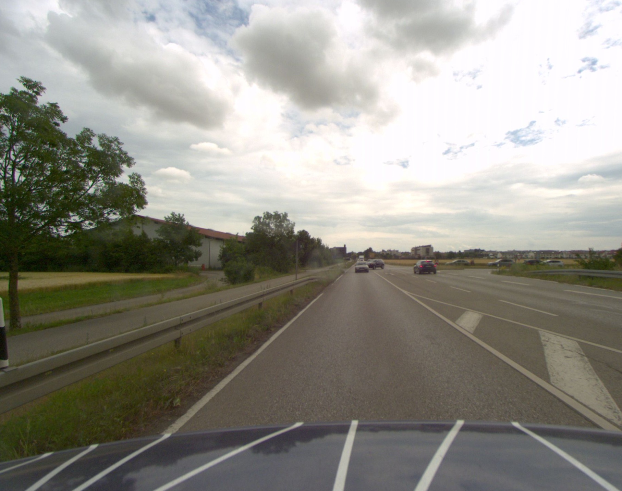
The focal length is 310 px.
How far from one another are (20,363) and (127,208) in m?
5.72

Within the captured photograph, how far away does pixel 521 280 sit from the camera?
1818 centimetres

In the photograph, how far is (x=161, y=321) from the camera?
34.3ft

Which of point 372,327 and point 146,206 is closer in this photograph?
point 372,327

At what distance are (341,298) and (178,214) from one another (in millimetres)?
42566

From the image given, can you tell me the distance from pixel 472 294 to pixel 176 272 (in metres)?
37.4

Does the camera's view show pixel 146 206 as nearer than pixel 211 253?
Yes

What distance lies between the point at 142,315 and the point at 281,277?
876 inches

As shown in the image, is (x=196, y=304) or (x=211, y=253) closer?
(x=196, y=304)

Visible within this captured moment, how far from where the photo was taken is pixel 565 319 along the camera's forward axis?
6973 mm

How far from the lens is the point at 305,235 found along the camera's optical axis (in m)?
68.4

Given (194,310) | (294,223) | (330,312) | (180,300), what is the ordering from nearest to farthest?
(330,312) → (194,310) → (180,300) → (294,223)

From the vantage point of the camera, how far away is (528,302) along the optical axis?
9.82 metres

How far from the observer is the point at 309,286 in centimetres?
1675

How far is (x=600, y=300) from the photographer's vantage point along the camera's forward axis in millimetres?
9449

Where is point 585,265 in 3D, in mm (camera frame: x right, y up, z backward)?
(17206, -1162, -17140)

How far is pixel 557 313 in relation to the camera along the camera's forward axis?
7.85 m

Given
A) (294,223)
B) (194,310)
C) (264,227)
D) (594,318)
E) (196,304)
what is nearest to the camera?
(594,318)

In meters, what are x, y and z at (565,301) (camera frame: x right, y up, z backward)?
(8.94, -1.94, -9.67)

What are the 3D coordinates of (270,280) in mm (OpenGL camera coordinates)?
(-3509, -3302, -30096)

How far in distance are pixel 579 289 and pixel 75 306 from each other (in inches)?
1000

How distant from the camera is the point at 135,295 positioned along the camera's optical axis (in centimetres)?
2308

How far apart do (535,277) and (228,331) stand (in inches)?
842
